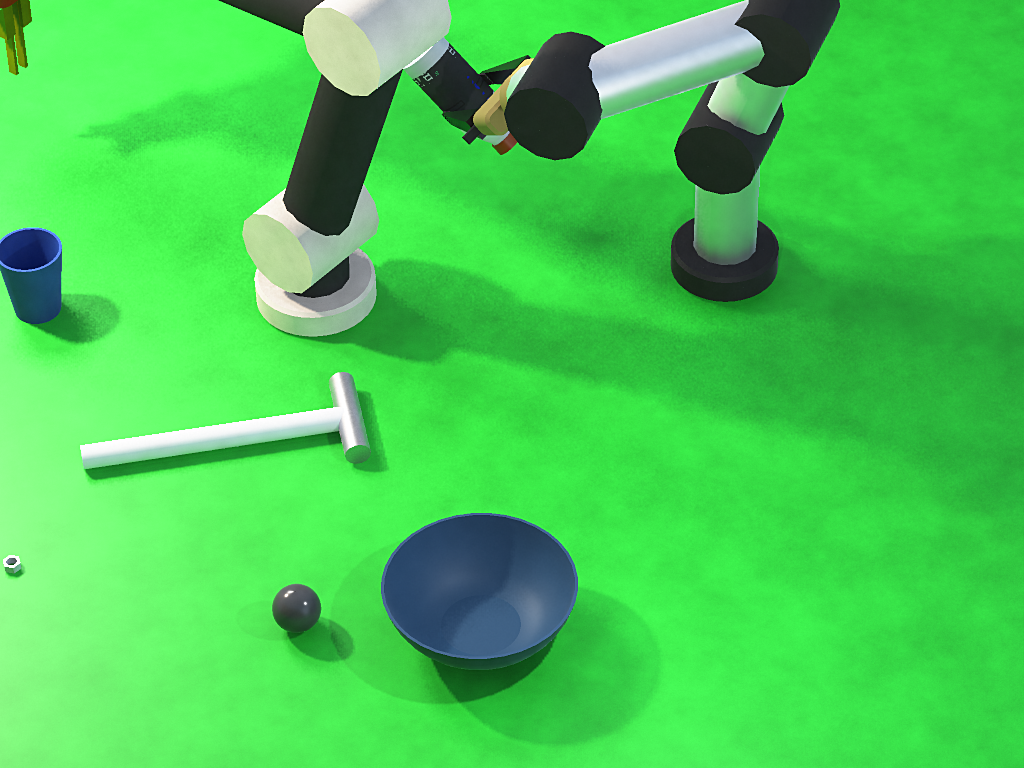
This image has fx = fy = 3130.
The bowl at [479, 590] has a depth from the camera of 3.1m.
Looking through the camera, the bottle at [454, 85] is about 3.4m away.
The depth of the nut at [12, 567] is 3.1m.
The distance from the camera to the ball at [296, 608] comes out to 3.0m.
Between pixel [628, 753] and the bottle at [454, 85], the distance is 0.8m.
Pixel [645, 597] sits 3.1m from the camera.
Along the camera's viewing axis, pixel [630, 752] is 2.9m out.
